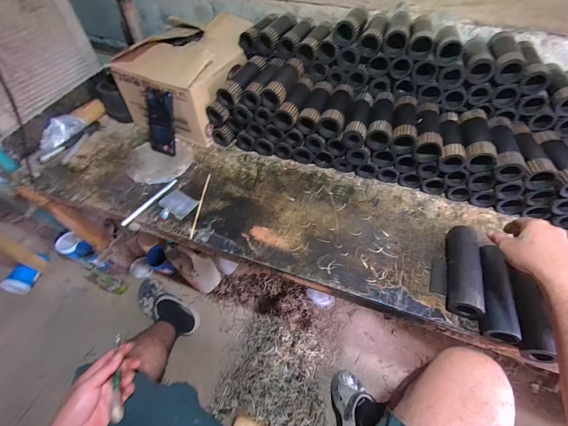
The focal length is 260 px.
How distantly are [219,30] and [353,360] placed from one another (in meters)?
1.117

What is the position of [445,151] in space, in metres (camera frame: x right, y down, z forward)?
(0.356, -0.137, 0.577)

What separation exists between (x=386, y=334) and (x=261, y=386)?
46.4 cm

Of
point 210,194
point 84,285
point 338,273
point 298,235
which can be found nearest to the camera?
point 338,273

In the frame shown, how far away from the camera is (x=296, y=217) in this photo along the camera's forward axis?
2.030 ft

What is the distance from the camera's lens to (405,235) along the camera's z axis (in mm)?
594

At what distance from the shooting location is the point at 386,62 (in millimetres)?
650

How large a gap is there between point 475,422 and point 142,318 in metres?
1.142

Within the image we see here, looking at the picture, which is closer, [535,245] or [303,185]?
[535,245]

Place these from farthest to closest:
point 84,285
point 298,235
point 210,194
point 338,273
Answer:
point 84,285, point 210,194, point 298,235, point 338,273

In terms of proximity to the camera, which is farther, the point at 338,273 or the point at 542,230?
the point at 338,273

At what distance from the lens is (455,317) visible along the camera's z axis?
1.582ft

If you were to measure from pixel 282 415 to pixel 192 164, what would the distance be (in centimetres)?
75.4

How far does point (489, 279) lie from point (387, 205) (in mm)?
248

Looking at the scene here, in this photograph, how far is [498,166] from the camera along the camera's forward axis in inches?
22.18

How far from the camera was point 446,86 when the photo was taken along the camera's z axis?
0.642 metres

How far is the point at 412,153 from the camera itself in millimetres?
606

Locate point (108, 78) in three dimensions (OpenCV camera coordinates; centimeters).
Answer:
(-51.0, -39.1, 76.4)

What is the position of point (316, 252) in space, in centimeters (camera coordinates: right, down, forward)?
(7.0, 8.4, 56.3)

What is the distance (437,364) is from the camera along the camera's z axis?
412mm

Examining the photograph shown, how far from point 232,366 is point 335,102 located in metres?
0.883

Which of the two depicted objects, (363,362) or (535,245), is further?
(363,362)

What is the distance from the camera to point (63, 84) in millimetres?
765
